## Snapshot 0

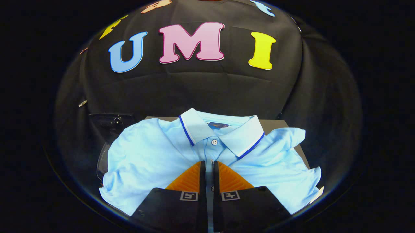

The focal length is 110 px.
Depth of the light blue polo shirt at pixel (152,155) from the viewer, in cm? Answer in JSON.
{"answer_cm": 14.7}
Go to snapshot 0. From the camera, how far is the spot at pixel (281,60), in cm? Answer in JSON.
{"answer_cm": 43.2}
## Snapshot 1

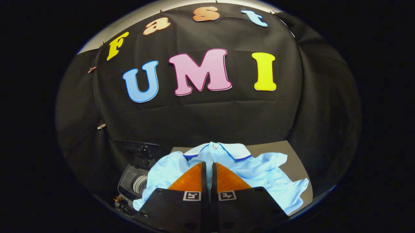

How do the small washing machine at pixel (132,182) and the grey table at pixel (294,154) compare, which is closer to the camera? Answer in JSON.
{"answer": "small washing machine"}
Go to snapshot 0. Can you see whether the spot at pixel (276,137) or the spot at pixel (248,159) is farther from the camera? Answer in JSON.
{"answer": "spot at pixel (276,137)"}
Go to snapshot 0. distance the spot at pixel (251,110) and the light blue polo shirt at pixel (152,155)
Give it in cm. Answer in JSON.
{"answer_cm": 70.5}
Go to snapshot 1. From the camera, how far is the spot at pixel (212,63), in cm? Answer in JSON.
{"answer_cm": 53.5}
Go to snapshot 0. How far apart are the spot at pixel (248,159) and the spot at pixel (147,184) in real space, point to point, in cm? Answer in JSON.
{"answer_cm": 15.9}
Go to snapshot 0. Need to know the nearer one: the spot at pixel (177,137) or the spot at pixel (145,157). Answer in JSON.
{"answer": "spot at pixel (145,157)"}
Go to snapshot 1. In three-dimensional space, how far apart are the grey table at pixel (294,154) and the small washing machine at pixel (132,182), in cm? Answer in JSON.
{"answer_cm": 107.9}
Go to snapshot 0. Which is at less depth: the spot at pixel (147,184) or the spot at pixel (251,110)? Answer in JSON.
{"answer": "spot at pixel (147,184)"}
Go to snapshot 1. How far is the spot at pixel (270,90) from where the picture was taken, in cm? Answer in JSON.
{"answer_cm": 58.1}
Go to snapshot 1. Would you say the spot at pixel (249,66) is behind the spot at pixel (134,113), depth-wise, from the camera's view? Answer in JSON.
{"answer": false}
